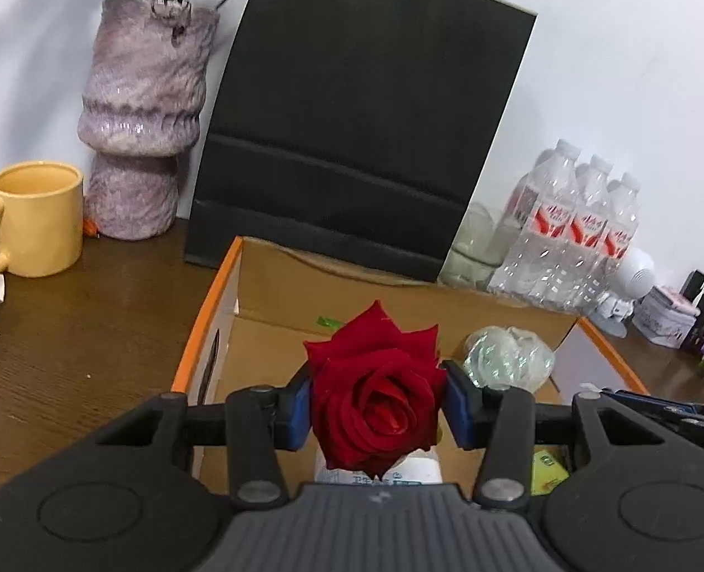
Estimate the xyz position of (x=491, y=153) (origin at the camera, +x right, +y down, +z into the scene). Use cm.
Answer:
(17.4, -16.6, 48.3)

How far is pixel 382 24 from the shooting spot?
0.31 m

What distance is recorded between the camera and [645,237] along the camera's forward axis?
0.56 meters

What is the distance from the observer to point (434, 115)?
0.34 m

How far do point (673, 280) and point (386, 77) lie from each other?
0.66 meters

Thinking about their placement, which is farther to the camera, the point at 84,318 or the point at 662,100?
the point at 662,100

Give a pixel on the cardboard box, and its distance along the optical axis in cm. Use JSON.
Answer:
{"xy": [395, 296], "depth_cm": 33.9}

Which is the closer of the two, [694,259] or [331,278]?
[331,278]

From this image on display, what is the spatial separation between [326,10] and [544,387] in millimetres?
407

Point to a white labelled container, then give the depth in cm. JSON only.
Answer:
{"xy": [417, 470], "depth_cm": 19.6}

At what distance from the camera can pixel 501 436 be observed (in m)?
0.08

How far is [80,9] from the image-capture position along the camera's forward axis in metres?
0.34

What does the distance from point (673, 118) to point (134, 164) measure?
0.72 m

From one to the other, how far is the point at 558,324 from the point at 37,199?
0.48 m

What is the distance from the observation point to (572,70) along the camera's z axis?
42.5cm

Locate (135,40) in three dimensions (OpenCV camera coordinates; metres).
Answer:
(-0.192, -0.208, 0.278)

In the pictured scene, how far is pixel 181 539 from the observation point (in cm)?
4.8

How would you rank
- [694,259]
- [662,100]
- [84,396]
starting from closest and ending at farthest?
[84,396] < [662,100] < [694,259]

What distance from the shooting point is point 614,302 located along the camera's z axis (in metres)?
0.55
